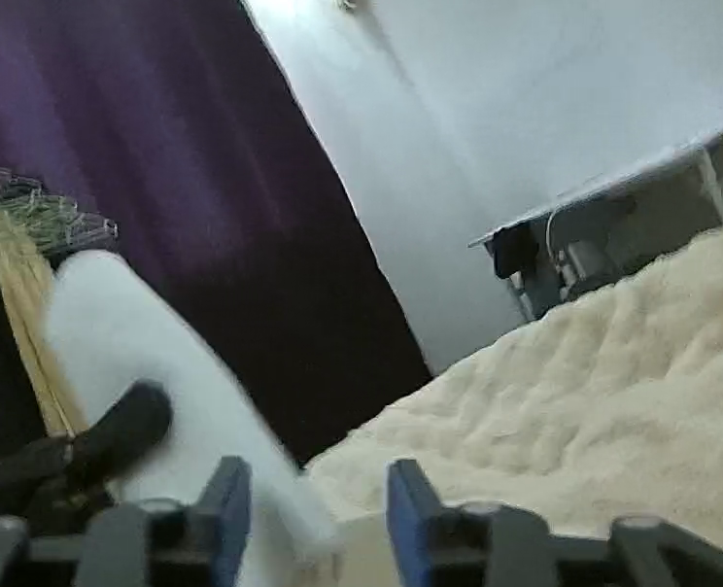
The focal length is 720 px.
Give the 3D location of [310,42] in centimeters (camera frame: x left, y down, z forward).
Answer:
(22.0, -113.0, 312.0)

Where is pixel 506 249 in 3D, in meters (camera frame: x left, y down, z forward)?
(-0.450, -0.138, 2.213)

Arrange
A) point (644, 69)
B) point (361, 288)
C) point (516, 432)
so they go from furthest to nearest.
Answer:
point (361, 288) → point (644, 69) → point (516, 432)

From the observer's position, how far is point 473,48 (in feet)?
9.34

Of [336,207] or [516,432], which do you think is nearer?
[516,432]

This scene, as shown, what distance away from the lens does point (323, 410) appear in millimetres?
2541

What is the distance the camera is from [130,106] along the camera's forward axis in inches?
100.60

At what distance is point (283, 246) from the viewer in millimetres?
2653

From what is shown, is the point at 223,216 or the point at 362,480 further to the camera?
the point at 223,216

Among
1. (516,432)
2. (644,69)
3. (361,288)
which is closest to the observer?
(516,432)

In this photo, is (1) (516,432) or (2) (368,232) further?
(2) (368,232)

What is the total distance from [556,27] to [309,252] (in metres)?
1.25

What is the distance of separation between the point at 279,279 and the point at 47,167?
36.85 inches

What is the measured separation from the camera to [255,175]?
2.69 metres

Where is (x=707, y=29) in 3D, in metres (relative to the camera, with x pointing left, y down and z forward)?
(-1.102, -0.835, 1.998)

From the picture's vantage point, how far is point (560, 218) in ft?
6.79

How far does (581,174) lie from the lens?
267.0 cm

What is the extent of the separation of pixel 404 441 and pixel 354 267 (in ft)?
5.68

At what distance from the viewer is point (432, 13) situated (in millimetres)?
2948

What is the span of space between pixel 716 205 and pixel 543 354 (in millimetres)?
1097

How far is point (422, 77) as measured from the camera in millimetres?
3170

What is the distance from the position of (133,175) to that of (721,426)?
95.29 inches

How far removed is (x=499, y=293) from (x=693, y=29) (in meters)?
1.42
